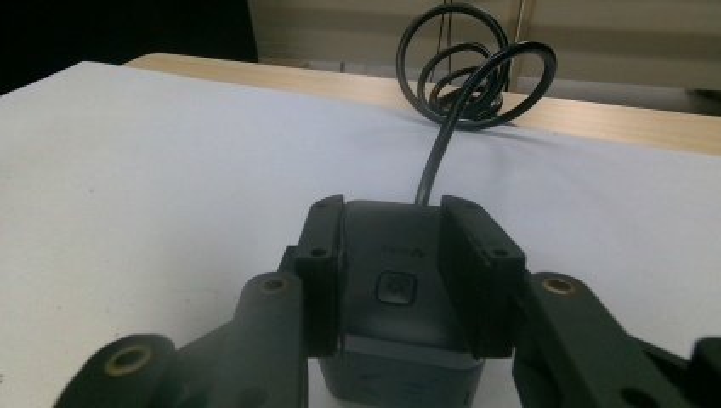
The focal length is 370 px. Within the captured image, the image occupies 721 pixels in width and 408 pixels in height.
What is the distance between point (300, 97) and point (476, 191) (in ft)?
0.662

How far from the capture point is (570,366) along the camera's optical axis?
0.051m

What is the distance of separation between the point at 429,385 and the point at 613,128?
1.000 feet

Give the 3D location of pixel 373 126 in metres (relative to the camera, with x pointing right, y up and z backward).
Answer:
(0.011, 0.063, -0.304)

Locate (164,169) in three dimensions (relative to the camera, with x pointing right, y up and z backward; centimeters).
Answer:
(-15.2, 2.7, -28.5)

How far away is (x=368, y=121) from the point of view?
1.021ft

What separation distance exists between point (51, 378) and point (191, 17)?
1.065 m

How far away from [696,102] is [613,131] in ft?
3.883

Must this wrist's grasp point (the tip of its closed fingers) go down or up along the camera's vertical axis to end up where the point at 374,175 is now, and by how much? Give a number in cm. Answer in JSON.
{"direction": "up", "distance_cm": 2.6}

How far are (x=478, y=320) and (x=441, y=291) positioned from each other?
0.030 metres

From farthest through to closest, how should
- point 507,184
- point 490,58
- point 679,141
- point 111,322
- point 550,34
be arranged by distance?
1. point 550,34
2. point 679,141
3. point 507,184
4. point 490,58
5. point 111,322

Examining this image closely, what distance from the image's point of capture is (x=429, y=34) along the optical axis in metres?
1.256

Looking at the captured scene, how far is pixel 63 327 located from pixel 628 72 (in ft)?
4.688

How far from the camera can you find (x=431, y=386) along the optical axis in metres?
0.097

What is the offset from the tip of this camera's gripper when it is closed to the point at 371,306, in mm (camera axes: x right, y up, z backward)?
(-5, -25, -1)

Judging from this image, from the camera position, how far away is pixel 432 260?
0.116 metres

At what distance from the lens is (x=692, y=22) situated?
0.993 m

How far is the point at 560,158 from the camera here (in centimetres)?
25.1

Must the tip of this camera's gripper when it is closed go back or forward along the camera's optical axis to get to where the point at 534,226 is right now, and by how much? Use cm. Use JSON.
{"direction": "forward", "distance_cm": 9.6}

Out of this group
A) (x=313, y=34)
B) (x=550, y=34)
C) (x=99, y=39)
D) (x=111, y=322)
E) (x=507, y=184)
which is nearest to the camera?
(x=111, y=322)

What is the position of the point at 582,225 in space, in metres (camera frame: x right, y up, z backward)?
(0.125, -0.012, -0.206)

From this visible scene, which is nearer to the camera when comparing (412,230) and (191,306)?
(412,230)

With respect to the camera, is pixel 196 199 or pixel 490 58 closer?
pixel 490 58

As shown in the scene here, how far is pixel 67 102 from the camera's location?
1.316 feet

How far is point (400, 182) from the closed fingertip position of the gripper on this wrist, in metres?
0.137

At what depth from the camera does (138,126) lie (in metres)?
0.343

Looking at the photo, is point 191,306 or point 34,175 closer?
point 191,306
